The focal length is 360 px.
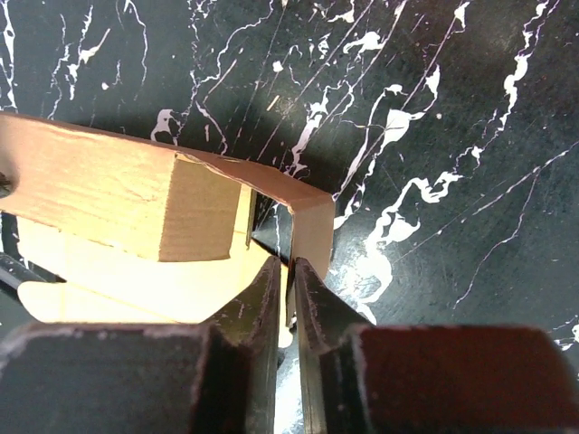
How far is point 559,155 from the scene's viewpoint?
18.1cm

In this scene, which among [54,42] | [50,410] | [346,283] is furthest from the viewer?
[54,42]

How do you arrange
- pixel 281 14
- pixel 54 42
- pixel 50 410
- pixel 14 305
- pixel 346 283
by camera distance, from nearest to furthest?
pixel 50 410 < pixel 281 14 < pixel 346 283 < pixel 54 42 < pixel 14 305

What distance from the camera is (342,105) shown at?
0.209 metres

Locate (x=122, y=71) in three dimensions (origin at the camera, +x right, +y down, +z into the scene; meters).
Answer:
(-0.122, -0.107, 0.251)

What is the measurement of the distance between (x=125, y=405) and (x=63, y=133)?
17.7 cm

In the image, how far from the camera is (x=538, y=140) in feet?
0.597

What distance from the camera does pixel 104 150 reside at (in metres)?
0.160

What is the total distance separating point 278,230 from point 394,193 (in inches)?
3.16

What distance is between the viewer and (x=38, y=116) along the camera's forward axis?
0.938 ft

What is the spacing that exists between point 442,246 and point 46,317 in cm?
34.8

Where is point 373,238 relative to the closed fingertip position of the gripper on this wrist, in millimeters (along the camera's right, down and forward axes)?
(52, -8, 73)

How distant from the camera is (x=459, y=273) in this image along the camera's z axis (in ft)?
0.691

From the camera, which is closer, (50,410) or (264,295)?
(50,410)

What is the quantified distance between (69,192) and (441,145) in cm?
19.5

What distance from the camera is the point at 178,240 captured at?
161 millimetres

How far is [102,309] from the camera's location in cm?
31.2

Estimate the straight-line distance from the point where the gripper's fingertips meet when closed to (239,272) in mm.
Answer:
115

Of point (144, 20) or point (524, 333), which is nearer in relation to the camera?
point (524, 333)

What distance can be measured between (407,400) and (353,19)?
20.9cm

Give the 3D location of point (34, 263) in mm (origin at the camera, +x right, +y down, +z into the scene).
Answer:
(-236, 39, 320)

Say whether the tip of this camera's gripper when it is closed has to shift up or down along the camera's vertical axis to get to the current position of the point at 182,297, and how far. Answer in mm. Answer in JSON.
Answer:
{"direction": "down", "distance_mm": 42}

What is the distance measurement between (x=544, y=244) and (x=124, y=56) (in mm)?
293

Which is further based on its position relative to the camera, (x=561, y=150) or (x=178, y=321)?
(x=178, y=321)

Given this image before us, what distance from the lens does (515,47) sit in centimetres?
17.6

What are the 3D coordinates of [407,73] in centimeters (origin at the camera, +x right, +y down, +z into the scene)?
(6.3, -8.1, 19.4)

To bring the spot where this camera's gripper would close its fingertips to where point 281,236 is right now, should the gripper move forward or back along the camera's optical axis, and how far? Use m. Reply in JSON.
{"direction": "forward", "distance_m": 0.092}
